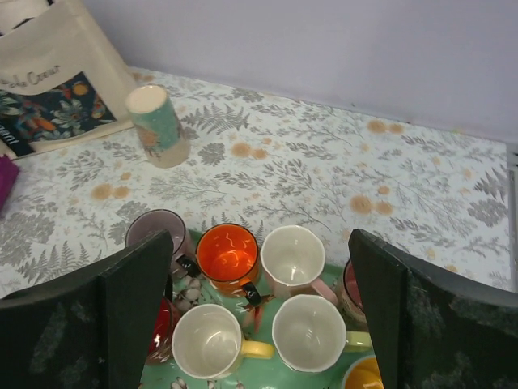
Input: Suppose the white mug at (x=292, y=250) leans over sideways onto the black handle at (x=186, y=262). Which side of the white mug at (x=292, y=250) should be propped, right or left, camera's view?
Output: Left
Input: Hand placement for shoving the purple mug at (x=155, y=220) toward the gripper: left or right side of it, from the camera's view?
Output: Left
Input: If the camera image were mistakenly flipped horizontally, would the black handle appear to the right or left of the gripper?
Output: Right
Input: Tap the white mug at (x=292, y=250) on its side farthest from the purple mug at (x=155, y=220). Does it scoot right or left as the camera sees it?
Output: Left
